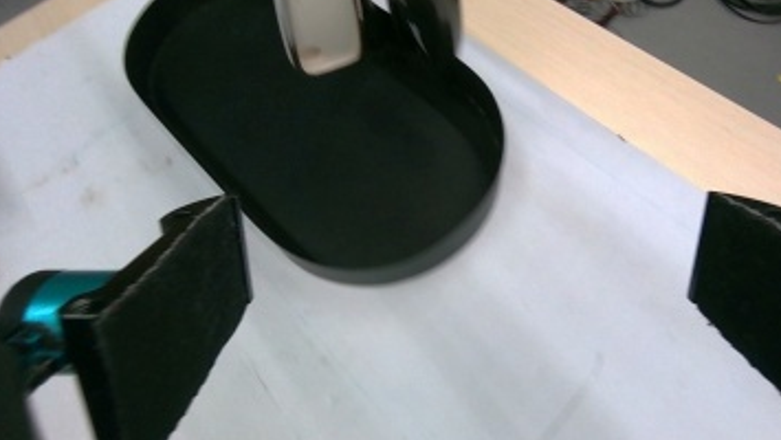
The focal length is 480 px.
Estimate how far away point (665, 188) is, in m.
0.267
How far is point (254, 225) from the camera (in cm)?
28.5
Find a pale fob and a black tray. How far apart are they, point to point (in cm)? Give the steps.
Pale fob: at (320, 9), depth ~ 23.0 cm
Black tray: at (355, 152), depth ~ 30.1 cm
Difference in the image plane ~ 6.4 cm
Depth difference = 30.1 - 23.0 = 7.1 cm
Total distance = sqrt(difference in the image plane**2 + depth difference**2) = sqrt(6.4**2 + 7.1**2) = 9.6 cm
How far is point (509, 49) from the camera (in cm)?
35.4
